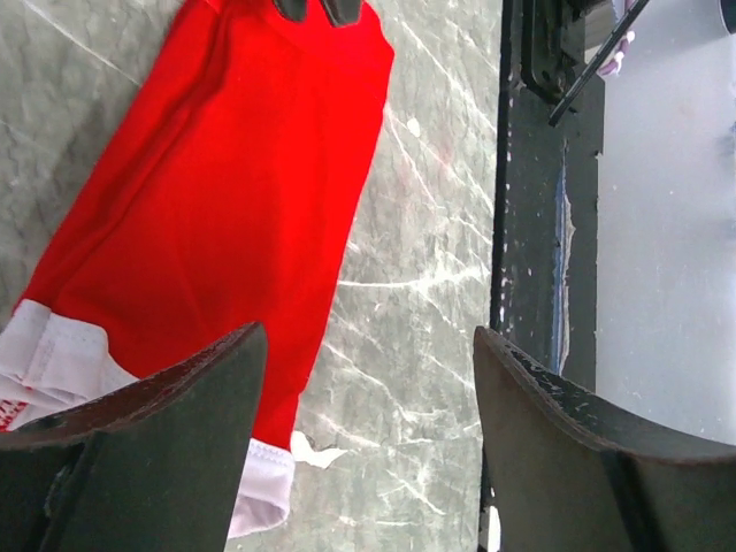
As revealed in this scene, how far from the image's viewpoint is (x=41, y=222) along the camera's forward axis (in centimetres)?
16.7

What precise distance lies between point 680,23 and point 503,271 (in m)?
0.446

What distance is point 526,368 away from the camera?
0.344 feet

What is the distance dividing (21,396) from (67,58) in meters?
0.114

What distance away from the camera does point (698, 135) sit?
1.826 feet

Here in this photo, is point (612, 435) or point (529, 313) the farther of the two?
point (529, 313)

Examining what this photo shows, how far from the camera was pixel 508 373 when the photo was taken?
10.3 centimetres

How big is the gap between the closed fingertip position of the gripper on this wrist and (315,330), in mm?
64

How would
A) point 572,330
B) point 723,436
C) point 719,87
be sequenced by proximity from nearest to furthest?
1. point 572,330
2. point 723,436
3. point 719,87

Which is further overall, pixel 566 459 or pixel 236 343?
pixel 236 343

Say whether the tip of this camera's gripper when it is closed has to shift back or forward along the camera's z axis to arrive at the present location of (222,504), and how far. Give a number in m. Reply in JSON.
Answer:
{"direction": "back", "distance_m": 0.036}

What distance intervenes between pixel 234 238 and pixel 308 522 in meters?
0.131

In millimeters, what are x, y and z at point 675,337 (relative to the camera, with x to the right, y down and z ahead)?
(305, 61, 477)

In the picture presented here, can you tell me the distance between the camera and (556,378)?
3.96 inches

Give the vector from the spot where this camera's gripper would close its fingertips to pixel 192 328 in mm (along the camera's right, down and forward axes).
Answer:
(-62, 0, 29)

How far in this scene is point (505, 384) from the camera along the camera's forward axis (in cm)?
10.6

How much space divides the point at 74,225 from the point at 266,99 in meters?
0.083

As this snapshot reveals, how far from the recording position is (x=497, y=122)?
0.321 m

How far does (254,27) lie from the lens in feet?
0.659

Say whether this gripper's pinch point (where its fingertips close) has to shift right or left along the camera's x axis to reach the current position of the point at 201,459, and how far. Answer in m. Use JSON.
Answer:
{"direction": "left", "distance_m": 0.033}

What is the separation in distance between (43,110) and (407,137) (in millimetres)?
167

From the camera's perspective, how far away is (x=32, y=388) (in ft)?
0.482

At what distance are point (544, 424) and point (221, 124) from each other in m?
0.152

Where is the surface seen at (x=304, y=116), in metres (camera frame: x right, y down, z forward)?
(-0.026, -0.066, 0.206)

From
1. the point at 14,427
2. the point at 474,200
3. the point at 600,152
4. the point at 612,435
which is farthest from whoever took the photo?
the point at 600,152

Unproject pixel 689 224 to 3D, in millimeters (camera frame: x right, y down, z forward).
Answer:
(347, -55, 519)

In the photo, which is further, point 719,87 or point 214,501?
point 719,87
